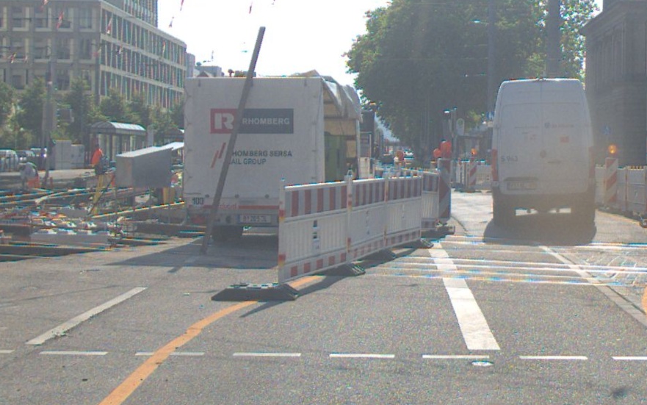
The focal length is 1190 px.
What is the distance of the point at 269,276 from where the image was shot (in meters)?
13.7

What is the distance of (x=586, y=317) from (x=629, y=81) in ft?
192

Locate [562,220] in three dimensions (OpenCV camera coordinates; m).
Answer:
(4.48, 0.33, 22.08)

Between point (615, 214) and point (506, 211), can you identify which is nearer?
point (506, 211)

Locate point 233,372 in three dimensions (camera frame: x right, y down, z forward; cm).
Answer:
(-61, 109, 814)

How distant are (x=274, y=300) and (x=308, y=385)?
160 inches

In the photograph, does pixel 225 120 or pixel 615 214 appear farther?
pixel 615 214

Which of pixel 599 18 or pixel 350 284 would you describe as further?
pixel 599 18

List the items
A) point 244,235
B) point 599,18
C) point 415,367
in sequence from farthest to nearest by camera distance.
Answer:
point 599,18, point 244,235, point 415,367

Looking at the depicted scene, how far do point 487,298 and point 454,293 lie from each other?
47 cm

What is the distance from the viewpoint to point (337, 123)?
2109 cm

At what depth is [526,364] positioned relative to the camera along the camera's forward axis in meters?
8.21

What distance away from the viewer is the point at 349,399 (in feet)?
23.9

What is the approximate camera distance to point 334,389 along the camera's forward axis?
7.49m

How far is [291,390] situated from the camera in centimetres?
760

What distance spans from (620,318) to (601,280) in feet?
9.49

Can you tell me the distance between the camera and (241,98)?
672 inches

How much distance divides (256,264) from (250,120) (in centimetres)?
273

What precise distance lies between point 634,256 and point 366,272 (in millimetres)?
4316

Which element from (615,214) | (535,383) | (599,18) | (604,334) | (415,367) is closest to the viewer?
(535,383)

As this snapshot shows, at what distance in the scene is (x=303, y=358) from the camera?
8.68 meters

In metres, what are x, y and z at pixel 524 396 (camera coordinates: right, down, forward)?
(1.24, 1.14, 7.30)

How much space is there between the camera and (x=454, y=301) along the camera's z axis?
37.6ft
